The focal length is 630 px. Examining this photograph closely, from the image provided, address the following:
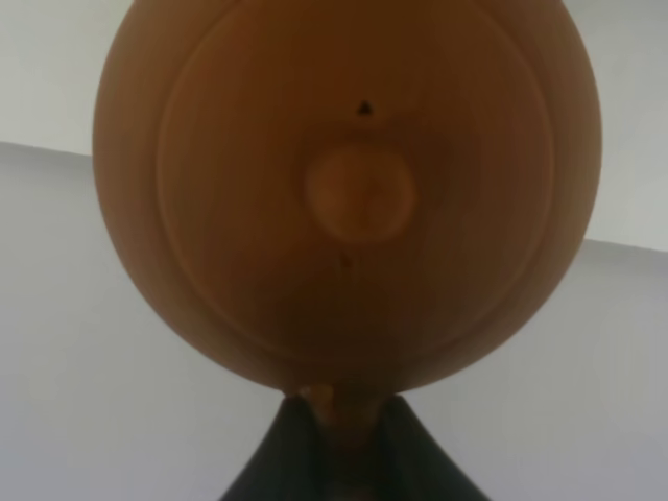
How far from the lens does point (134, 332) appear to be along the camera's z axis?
332mm

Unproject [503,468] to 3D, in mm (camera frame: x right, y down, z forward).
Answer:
(84, 108, 316)

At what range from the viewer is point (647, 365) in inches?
11.59

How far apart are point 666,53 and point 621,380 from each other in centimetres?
16.0

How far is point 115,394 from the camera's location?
0.341 metres

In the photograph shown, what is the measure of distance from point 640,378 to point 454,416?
87 millimetres

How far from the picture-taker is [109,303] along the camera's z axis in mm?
330

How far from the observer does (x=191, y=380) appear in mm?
329

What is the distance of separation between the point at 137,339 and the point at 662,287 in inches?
10.04

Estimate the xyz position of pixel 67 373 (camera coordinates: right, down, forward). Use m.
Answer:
(-0.142, 0.066, 0.342)

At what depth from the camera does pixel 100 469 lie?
0.348 meters

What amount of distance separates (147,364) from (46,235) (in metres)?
0.083

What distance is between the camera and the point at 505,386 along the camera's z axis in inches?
12.20

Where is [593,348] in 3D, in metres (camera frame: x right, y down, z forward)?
(0.122, 0.046, 0.299)

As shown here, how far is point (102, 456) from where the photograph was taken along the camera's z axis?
1.138ft

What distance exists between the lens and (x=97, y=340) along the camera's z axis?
0.336m

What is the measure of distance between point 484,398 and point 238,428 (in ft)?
0.403

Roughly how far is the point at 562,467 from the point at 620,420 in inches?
1.42
